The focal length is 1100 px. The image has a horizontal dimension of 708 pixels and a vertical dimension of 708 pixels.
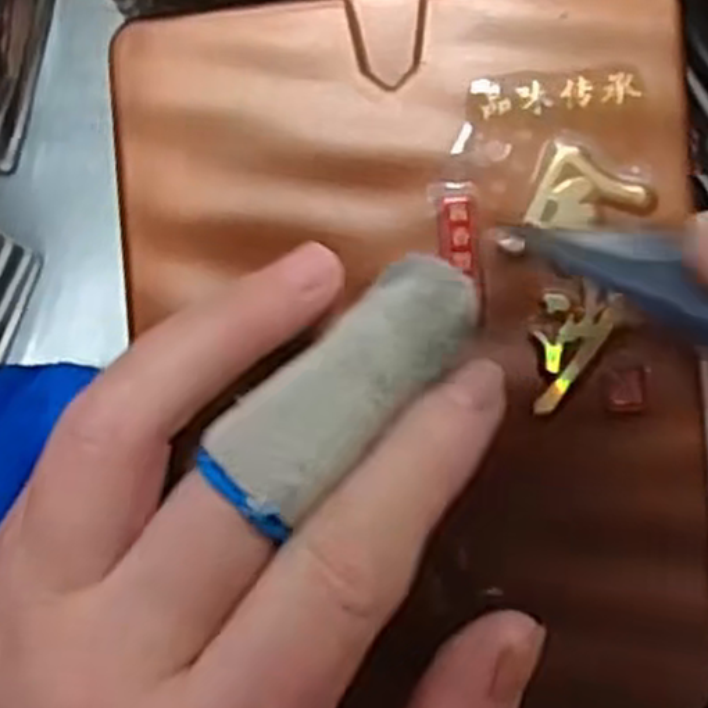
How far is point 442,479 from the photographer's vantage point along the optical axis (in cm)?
19.4

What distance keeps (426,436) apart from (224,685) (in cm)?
5.2

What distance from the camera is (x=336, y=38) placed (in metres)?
0.212

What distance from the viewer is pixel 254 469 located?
18.4cm

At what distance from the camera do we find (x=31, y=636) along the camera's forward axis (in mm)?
193

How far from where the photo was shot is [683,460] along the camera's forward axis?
0.227 metres

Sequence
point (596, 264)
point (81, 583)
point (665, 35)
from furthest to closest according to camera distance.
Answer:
point (665, 35), point (81, 583), point (596, 264)

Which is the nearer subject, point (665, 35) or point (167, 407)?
point (167, 407)

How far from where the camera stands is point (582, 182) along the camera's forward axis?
215mm

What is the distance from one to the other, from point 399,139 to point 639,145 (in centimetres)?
4.5

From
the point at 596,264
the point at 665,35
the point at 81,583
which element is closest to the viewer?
the point at 596,264

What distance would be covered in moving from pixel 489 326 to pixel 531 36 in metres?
0.057

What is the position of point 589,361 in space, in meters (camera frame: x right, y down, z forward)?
(0.045, 0.001, 0.221)

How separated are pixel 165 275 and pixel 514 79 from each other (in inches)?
3.11

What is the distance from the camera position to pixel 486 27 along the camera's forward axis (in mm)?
210

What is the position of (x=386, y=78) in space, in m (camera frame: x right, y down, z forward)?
(0.006, -0.054, 0.213)

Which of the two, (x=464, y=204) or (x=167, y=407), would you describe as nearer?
(x=167, y=407)

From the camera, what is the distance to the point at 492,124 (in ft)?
0.698

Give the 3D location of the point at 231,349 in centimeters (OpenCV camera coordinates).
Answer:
(-2.2, -0.1, 19.3)

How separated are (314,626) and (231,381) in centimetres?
4.3

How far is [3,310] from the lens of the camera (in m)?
0.309

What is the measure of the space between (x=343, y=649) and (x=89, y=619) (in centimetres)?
4.3
